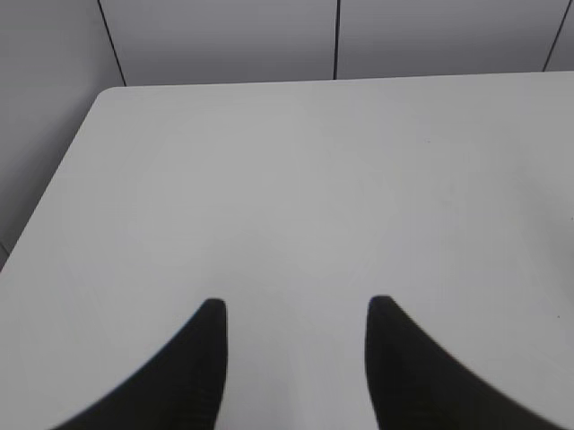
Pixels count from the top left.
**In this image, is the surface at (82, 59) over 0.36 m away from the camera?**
Yes.

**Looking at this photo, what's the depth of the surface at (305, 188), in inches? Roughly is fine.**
18 in.

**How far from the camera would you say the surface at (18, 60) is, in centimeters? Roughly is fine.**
48 cm.

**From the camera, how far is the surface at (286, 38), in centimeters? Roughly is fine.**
65 cm.

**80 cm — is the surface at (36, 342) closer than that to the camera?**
Yes.

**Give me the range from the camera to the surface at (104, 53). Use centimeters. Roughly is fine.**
65 cm.

